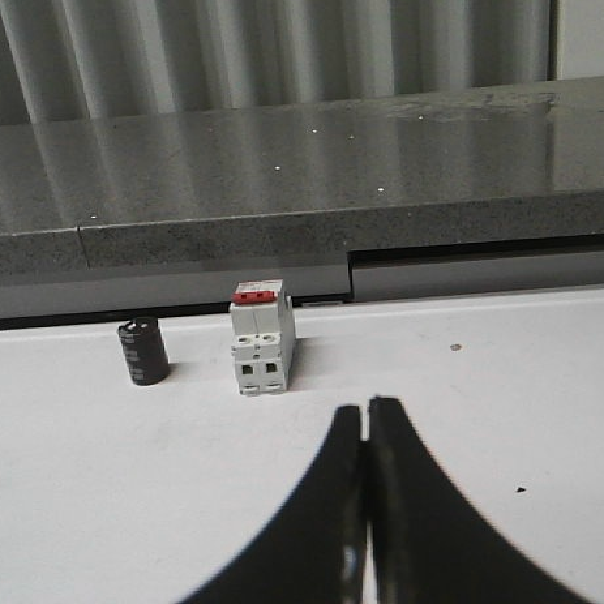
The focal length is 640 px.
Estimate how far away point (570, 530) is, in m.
0.338
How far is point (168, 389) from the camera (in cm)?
49.1
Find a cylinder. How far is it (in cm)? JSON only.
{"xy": [141, 342], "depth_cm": 48.5}
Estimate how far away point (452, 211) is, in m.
0.540
